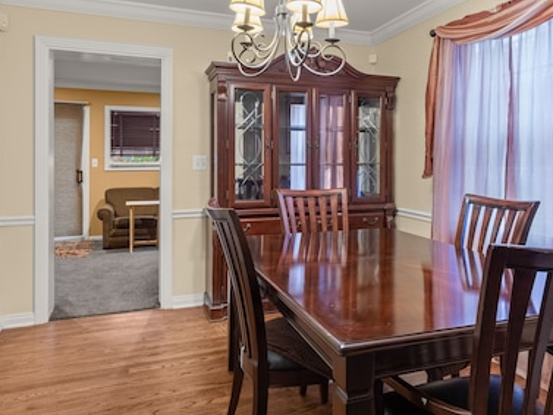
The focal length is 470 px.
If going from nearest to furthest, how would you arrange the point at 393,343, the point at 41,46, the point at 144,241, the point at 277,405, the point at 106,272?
the point at 393,343
the point at 277,405
the point at 41,46
the point at 106,272
the point at 144,241

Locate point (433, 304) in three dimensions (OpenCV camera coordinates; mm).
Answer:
(445, 271, 1319)

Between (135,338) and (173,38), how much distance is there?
2244 millimetres

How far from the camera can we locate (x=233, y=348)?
2.52 m

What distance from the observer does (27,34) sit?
347cm

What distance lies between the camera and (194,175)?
389cm

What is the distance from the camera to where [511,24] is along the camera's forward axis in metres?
2.42

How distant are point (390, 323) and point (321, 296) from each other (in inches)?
11.2

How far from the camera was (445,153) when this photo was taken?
3.11m

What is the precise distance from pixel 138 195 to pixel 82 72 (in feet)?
5.93

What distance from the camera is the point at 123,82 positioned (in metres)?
6.58

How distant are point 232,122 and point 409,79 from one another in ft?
4.82

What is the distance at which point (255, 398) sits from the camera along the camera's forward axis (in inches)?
68.9

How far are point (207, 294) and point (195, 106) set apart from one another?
1488 mm

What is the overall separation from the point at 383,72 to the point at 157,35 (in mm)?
1927

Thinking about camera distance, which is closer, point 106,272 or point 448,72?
point 448,72

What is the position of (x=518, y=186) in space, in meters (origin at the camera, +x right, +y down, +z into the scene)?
(1.39, -0.12, 2.58)

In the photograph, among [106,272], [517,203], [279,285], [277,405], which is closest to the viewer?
[279,285]

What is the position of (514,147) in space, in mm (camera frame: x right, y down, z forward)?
(1380, -347, 2594)

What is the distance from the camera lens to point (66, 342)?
130 inches

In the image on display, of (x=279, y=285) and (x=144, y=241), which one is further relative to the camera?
(x=144, y=241)

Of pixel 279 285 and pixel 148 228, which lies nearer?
pixel 279 285

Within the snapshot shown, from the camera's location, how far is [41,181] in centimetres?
362
